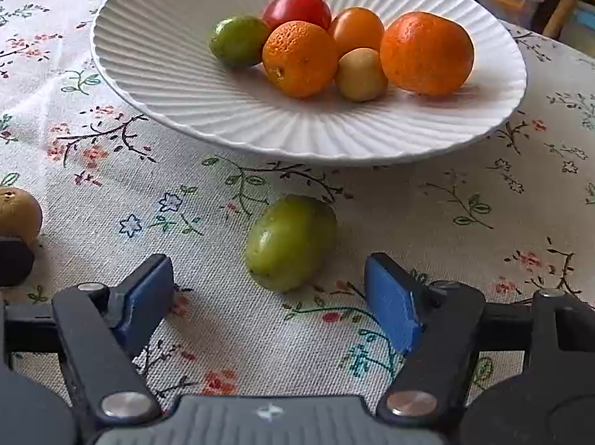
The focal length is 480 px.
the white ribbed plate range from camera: 21.2 centimeters.
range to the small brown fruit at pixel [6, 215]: 15.0 centimeters.
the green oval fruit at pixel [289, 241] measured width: 3.4 centimeters.
